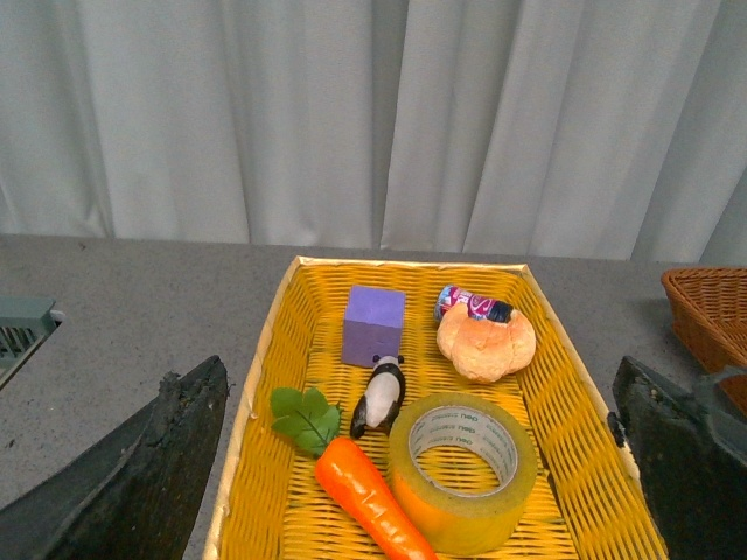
Gripper needs to go left or right to reach the yellow woven tray located at (587, 512)?
Right, no doubt.
From the jaws, how far left or right is the tape located at (462, 524)?
Around 2.0 inches to the right.
Give the up/down error between the gripper's forward axis and the yellow woven tray located at (587, 512), measured in the wrist camera view.
Nudge it 9.9 inches down.
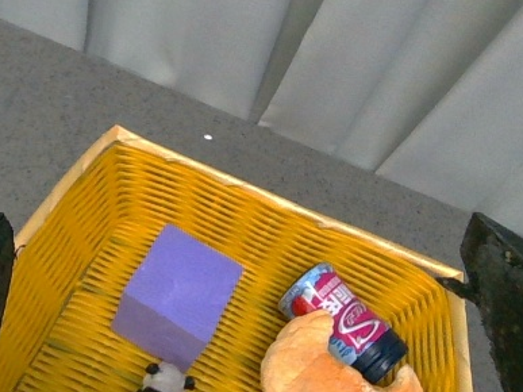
Gripper needs to go left or right to reach the yellow woven tray located at (58, 362)?
Left, no doubt.
Give the up/down error between the gripper's forward axis and the yellow woven tray located at (58, 362), measured in the wrist camera view.
Nudge it 9.0 inches down.
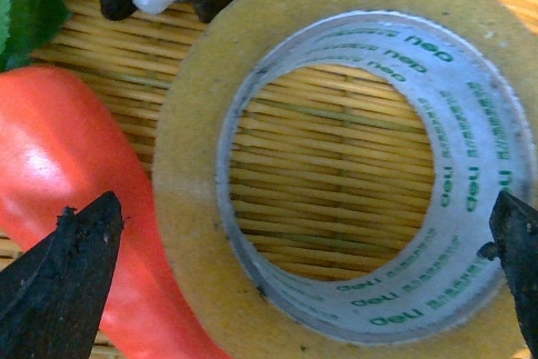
Gripper needs to go left or right to reach the tape located at (428, 320)?
Right, no doubt.
Give the up/down error between the gripper's forward axis and the tape located at (428, 320), measured in the wrist camera view.
Nudge it 1.1 inches down.
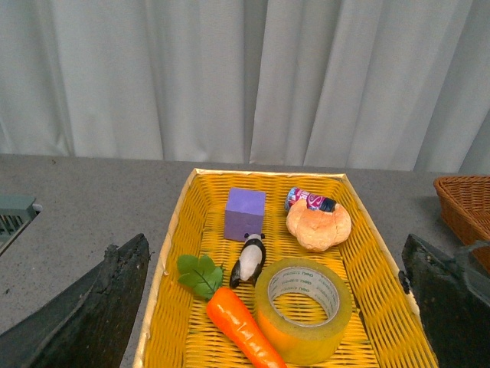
Gripper needs to go left or right to reach the tape located at (302, 344)?
Right, no doubt.
Give the up/down error between the gripper's forward axis and the yellow woven tray located at (385, 336), measured in the wrist camera view.
Nudge it 9.9 inches down.
